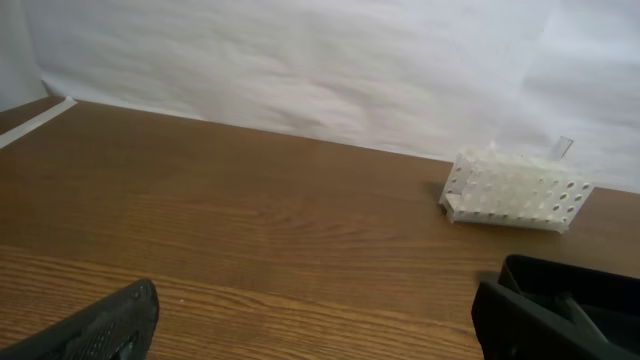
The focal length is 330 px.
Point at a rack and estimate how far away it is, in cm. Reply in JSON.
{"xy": [515, 188], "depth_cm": 44.0}
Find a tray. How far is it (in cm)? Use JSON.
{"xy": [570, 290], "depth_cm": 33.9}
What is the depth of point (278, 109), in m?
0.62
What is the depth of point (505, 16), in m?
0.51
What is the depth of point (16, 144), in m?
0.48
